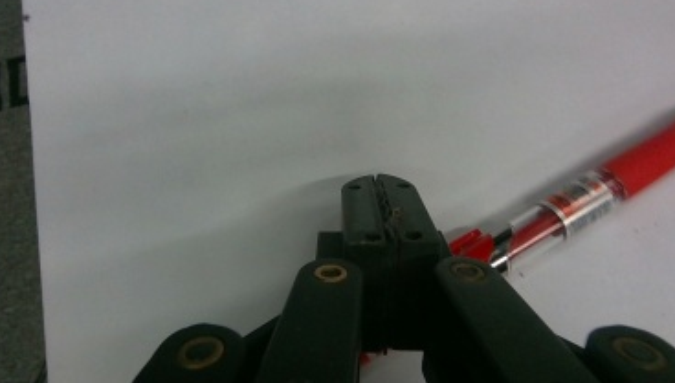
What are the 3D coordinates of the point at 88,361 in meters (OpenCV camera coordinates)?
(-0.068, 0.046, 0.107)

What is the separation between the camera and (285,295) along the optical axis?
0.110m

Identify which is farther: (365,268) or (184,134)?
(184,134)

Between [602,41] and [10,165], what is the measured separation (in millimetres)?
1027

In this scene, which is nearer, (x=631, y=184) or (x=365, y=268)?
(x=365, y=268)

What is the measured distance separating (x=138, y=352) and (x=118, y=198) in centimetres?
4.4

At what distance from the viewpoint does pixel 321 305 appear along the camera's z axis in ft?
0.206

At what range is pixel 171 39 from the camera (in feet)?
0.425

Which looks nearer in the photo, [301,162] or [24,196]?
[301,162]

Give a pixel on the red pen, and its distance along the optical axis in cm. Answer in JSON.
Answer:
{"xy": [609, 186], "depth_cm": 10.6}

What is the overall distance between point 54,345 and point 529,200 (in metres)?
0.139

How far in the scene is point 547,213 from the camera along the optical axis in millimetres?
106

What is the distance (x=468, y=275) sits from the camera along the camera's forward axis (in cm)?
7.0

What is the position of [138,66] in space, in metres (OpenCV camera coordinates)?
(-0.064, -0.040, 0.128)

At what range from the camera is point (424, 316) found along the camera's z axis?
78 mm

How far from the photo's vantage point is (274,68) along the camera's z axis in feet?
0.412

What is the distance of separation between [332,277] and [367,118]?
6.3 cm

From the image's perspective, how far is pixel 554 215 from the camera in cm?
10.5
